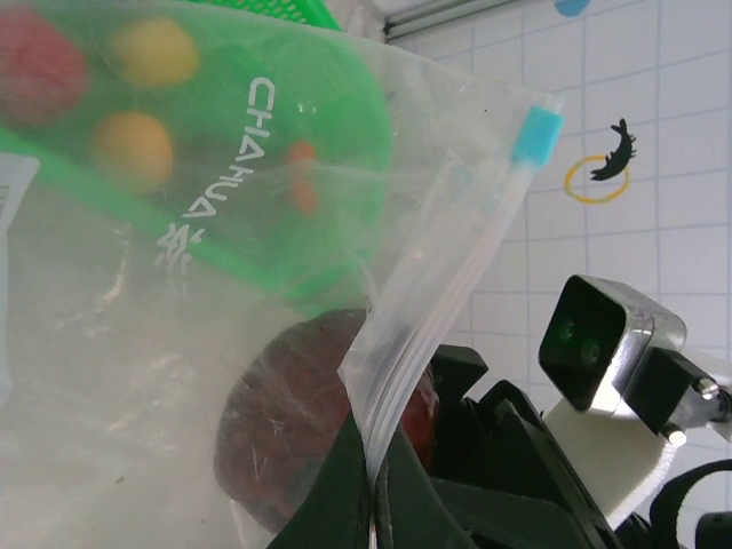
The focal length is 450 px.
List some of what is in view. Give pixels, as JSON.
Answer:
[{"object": "zipper", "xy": [458, 285]}]

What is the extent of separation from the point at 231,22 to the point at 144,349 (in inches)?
10.25

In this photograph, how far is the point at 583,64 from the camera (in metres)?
0.620

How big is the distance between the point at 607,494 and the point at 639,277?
0.521 m

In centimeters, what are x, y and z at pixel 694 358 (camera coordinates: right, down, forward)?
(10.4, 2.6, 14.0)

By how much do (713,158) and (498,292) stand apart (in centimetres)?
31.5

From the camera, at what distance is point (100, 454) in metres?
0.332

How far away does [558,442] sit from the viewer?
0.174 meters

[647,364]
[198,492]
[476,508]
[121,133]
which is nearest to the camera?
[476,508]

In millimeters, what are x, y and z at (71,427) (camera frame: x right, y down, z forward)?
(-208, 107, 315)

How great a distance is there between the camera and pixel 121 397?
0.345 metres

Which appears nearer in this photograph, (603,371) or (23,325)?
(603,371)

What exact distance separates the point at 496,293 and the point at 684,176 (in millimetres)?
283

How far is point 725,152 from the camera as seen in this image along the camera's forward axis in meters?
0.542

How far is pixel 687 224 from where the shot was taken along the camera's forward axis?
1.845 feet

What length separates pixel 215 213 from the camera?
0.353 m

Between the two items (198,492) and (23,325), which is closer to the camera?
(23,325)

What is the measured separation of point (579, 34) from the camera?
62.2 cm
